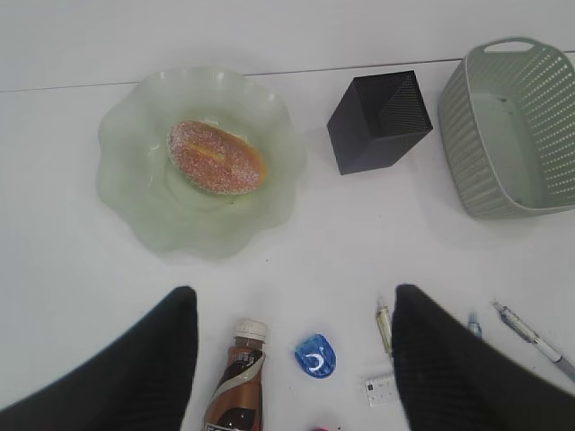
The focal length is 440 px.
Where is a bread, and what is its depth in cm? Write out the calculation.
Position in the image: (216, 161)
Edge pixels: (168, 140), (262, 182)
Size in the image = √((262 − 168)² + (182 − 140)²) = 103 px
Actual size ≈ 11.1 cm
Distance = focal length × actual size / size in the image = 440 × 11.1 / 103 = 47.4 cm
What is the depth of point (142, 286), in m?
0.472
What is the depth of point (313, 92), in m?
0.577
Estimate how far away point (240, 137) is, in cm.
53.1
